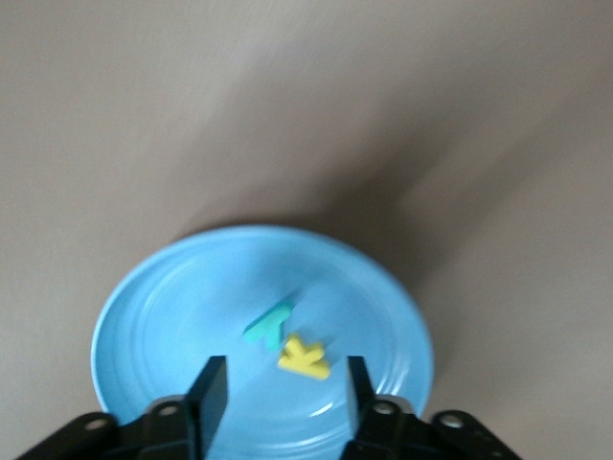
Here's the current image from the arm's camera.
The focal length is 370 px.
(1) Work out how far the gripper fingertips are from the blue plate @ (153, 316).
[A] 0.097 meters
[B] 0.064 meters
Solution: [A] 0.097 meters
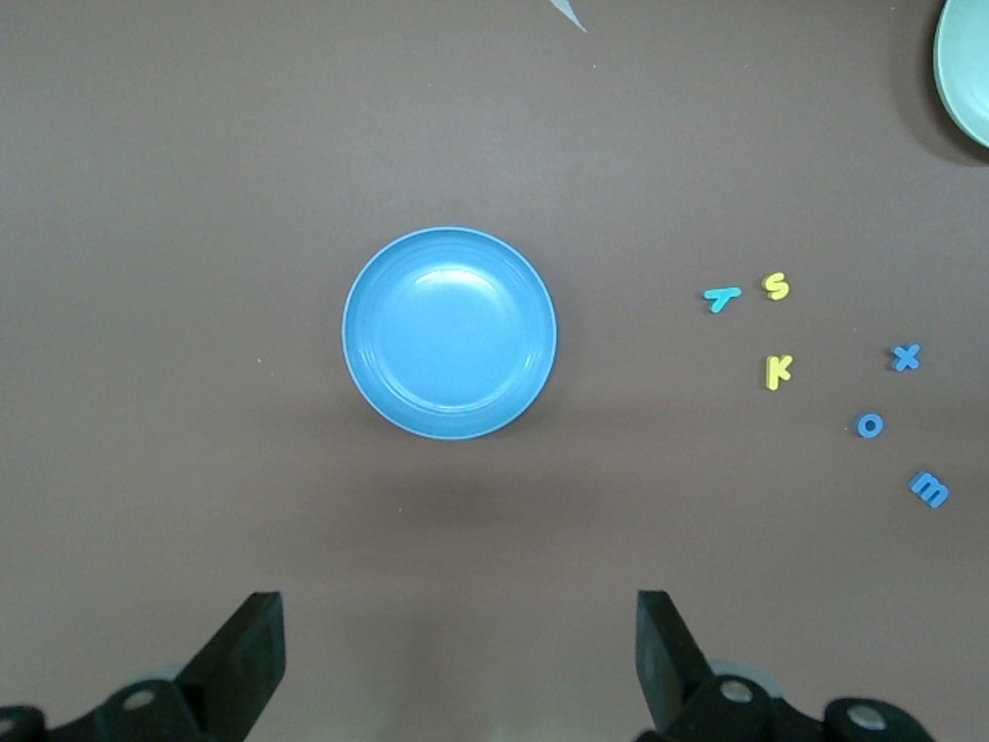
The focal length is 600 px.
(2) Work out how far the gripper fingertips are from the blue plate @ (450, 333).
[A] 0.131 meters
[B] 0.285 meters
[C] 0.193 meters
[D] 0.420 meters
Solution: [D] 0.420 meters
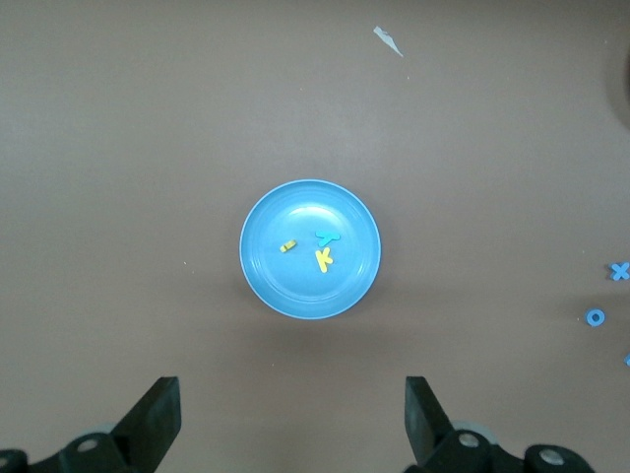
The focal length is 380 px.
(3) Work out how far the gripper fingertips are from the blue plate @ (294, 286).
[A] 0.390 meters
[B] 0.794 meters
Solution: [A] 0.390 meters
